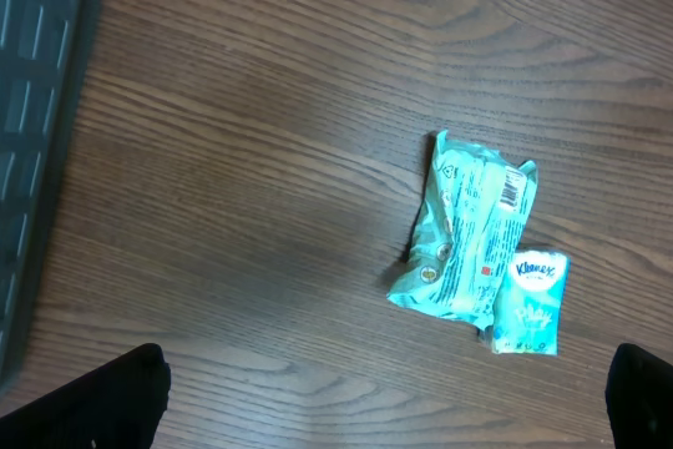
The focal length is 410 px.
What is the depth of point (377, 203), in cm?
29.0
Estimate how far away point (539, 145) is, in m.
0.29
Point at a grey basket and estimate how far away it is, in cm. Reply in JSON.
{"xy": [26, 62], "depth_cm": 19.2}
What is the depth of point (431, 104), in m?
0.28
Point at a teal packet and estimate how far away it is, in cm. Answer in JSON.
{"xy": [479, 188], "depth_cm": 26.9}
